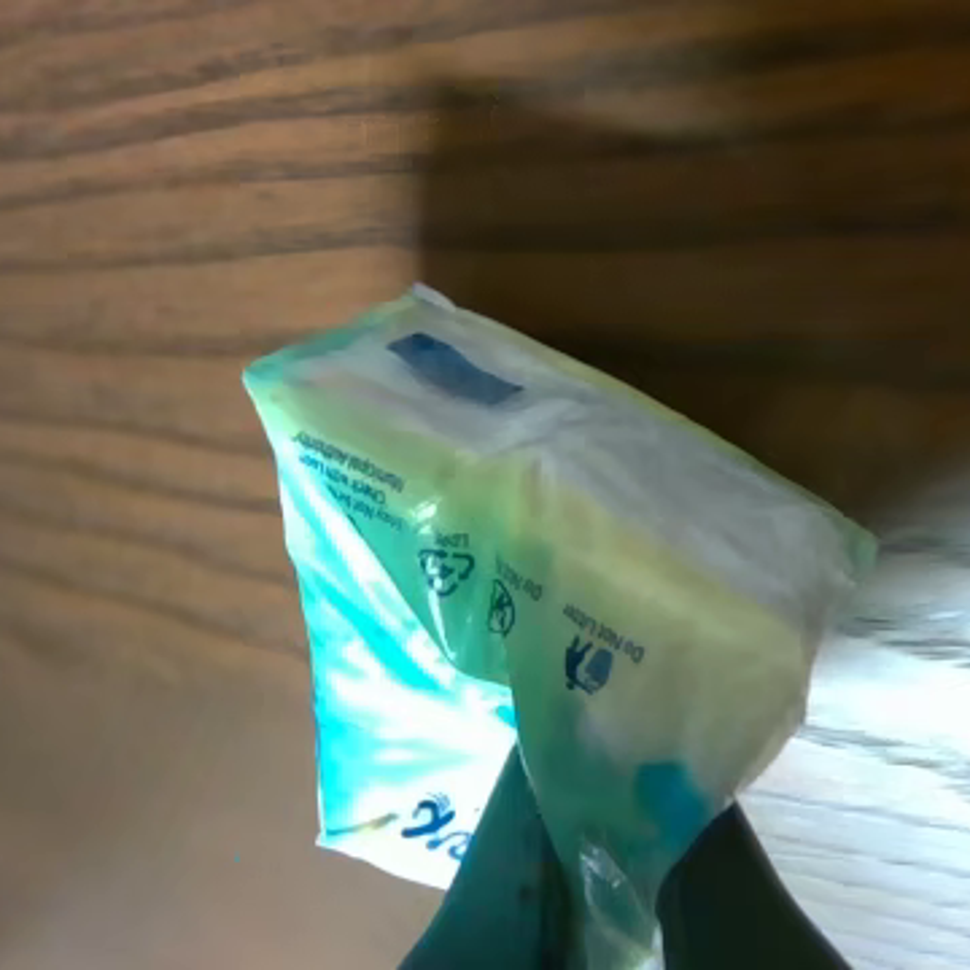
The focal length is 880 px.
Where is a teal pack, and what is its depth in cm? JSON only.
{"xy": [580, 583], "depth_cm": 7.1}
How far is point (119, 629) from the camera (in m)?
0.157
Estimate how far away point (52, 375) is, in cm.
12.8
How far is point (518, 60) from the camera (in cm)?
7.8
